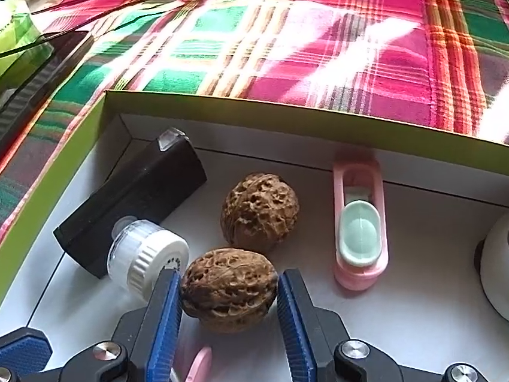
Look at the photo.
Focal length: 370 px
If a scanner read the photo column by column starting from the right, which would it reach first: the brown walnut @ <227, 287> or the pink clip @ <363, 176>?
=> the pink clip
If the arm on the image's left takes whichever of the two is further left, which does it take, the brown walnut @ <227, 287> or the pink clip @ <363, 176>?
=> the brown walnut
